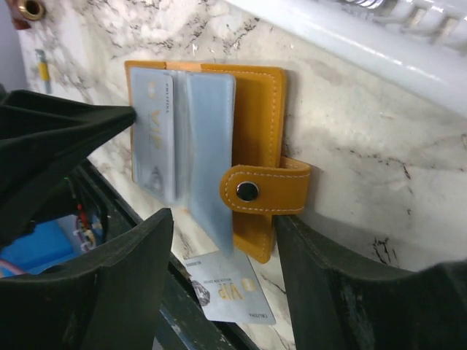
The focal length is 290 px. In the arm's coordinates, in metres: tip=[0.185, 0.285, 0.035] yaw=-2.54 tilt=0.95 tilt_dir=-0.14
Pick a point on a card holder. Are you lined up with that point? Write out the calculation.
Card holder: at (278, 179)
Where the gripper would land, going straight down: (227, 212)
Error right in the image ≈ 0.031 m
Error up in the image ≈ 0.025 m
Image right, in the arm's axes = (cos(yaw), sin(yaw)) = (cos(-2.54), sin(-2.54)) = (-0.824, -0.566)
Image up, in the arm's axes = (-sin(yaw), cos(yaw)) = (0.566, -0.824)
Move = error right * image right + error up * image up = 0.031 * (-0.824, -0.566) + 0.025 * (0.566, -0.824) = (-0.011, -0.038) m
Goal = tip + move = (0.185, 0.285) + (-0.011, -0.038) = (0.174, 0.247) m
Distance to move = sqrt((-0.011)^2 + (-0.038)^2) = 0.040 m
Lined up (within 0.02 m)? 0.040 >= 0.02, so no
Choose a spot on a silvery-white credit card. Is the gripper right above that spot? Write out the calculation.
Silvery-white credit card: at (226, 284)
Where the gripper would land, going straight down: (227, 212)
Error right in the image ≈ -0.030 m
Error up in the image ≈ -0.073 m
Image right, in the arm's axes = (cos(yaw), sin(yaw)) = (cos(-2.54), sin(-2.54)) = (-0.824, -0.566)
Image up, in the arm's axes = (-sin(yaw), cos(yaw)) = (0.566, -0.824)
Move = error right * image right + error up * image up = -0.030 * (-0.824, -0.566) + (-0.073) * (0.566, -0.824) = (-0.017, 0.077) m
Goal = tip + move = (0.185, 0.285) + (-0.017, 0.077) = (0.168, 0.362) m
Distance to move = sqrt((-0.017)^2 + 0.077^2) = 0.079 m
Lined up (within 0.02 m)? 0.079 >= 0.02, so no
